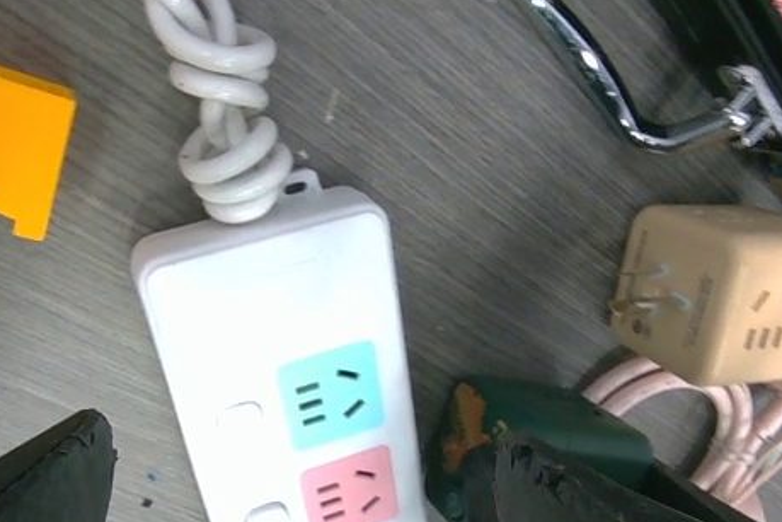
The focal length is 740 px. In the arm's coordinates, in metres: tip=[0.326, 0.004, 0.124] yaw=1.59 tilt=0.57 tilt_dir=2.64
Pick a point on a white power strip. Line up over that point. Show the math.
White power strip: at (268, 292)
Going straight down, the gripper lands at: (225, 308)
Error right in the image ≈ 0.013 m
Error up in the image ≈ 0.004 m
Image right, in the arm's axes = (cos(yaw), sin(yaw)) = (cos(1.59), sin(1.59)) = (-0.019, 1.000)
Image up, in the arm's axes = (-sin(yaw), cos(yaw)) = (-1.000, -0.019)
Move = error right × image right + error up × image up = 0.013 × (-0.019, 1.000) + 0.004 × (-1.000, -0.019) = (-0.004, 0.013) m
Target = tip + move = (0.326, 0.004) + (-0.004, 0.013) = (0.322, 0.017) m
Length of the move = √((-0.004)² + 0.013²) = 0.014 m
Lined up to begin with (within 0.02 m)? 0.014 < 0.02, so yes
